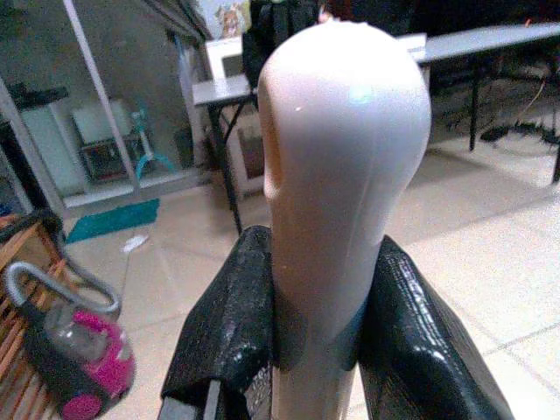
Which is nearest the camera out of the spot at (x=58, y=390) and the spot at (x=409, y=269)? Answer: the spot at (x=409, y=269)
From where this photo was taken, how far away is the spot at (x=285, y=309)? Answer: ~6.7 cm
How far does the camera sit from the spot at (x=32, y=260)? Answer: ~115.8 cm
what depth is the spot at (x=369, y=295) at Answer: ~6.8 cm
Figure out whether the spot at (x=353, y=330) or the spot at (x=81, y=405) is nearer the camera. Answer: the spot at (x=353, y=330)
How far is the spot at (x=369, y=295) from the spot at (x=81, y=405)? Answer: ~110.0 cm
